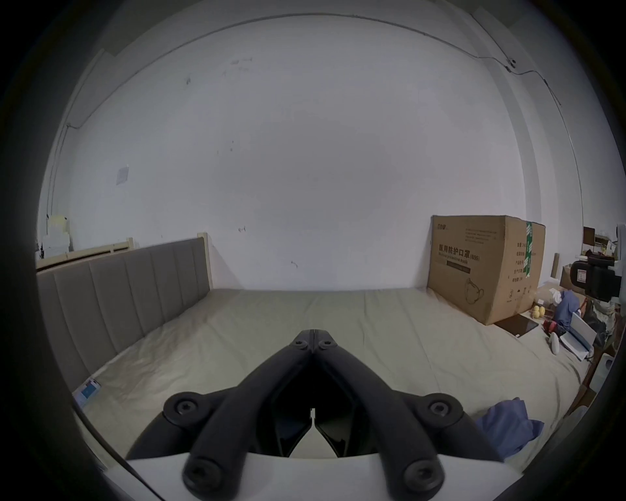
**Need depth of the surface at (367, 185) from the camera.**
1.050 m

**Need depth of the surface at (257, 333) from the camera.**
0.644 m

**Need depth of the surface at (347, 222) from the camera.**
1.086 m

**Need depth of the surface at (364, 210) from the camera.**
1.073 m

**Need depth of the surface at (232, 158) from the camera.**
1.027 m

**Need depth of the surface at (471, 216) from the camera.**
0.693 m

